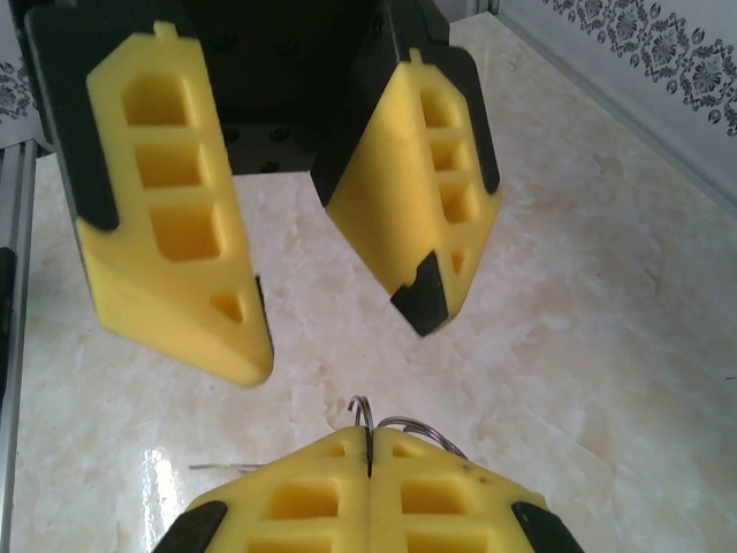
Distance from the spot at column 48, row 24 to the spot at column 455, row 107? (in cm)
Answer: 8.4 centimetres
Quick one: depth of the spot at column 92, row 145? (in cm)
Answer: 7.1 centimetres
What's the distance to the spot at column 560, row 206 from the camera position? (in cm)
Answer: 47.5 centimetres
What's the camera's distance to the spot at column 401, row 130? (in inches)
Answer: 4.3 inches
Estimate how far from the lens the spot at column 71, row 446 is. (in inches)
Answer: 15.3 inches
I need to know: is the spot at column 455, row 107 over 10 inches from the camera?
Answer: Nope
